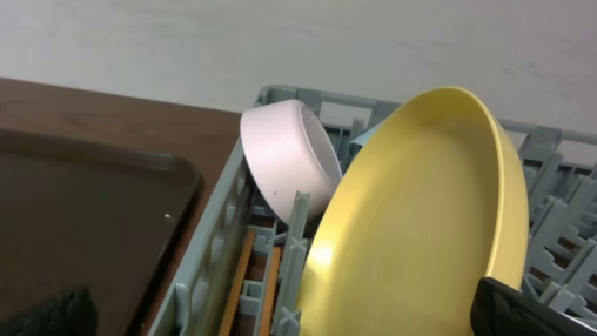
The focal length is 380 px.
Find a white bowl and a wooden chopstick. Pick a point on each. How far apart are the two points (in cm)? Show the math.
White bowl: pixel (292, 158), depth ≈ 29.8 cm
Wooden chopstick: pixel (230, 306), depth ≈ 27.5 cm
Difference in the image plane ≈ 11.7 cm
Depth difference = 29.8 - 27.5 = 2.3 cm
Straight-line distance = sqrt(difference in the image plane^2 + depth difference^2) = sqrt(11.7^2 + 2.3^2) = 11.9 cm
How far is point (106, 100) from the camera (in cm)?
59.4
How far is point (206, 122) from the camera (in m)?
0.570
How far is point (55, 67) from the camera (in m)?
0.604
